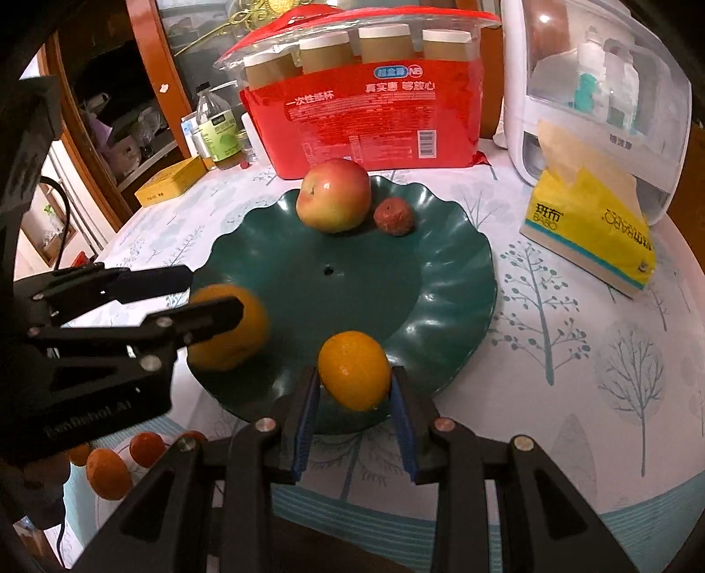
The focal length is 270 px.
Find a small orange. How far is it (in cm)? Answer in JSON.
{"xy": [353, 365], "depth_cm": 10.8}
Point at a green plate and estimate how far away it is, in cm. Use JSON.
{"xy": [422, 291], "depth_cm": 18.7}
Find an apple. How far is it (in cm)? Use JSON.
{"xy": [334, 202], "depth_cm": 20.2}
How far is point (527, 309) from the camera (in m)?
0.17
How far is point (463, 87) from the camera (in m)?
0.20
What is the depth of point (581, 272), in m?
0.17
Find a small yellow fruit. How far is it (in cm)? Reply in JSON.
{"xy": [226, 351], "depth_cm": 14.4}
